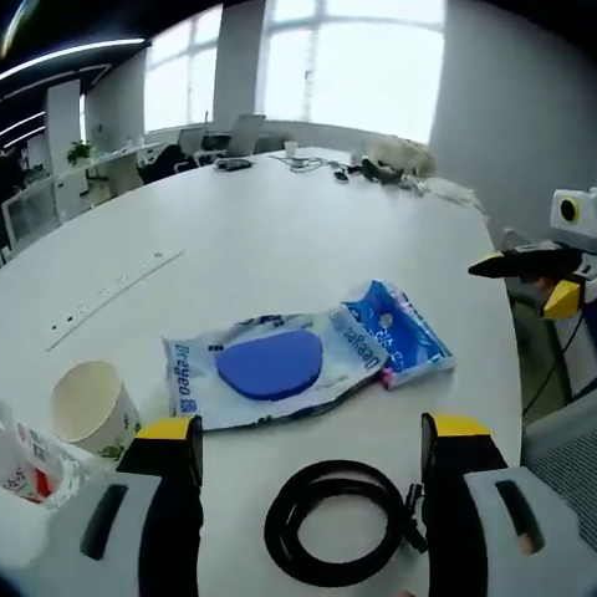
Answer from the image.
> Looking at this photo, is the white table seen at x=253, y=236 or the blue packet farther from where the picture was taken? Answer in a sentence.
Depth comparison of the white table and the blue packet: the farther is the white table.
> Which has more distance from the camera: the paper cup or the blue disc? Answer in a sentence.
Comparing the blue disc with the paper cup, the object at greater depth is the blue disc.
> How far off is the blue packet seen at x=401, y=342 from the long socket strip seen at x=110, y=294? Answer in a sentence.
In the real scene, the long socket strip and the blue packet are separated by 42.0 centimeters, point to point.
> longest dimension the blue disc
Tell me briefly.
The estimated length of the blue disc is 10.1 centimeters.
> Along the viewing direction, how far away is the long socket strip? Answer in a sentence.
The long socket strip has a depth from the camera of 32.8 centimeters.
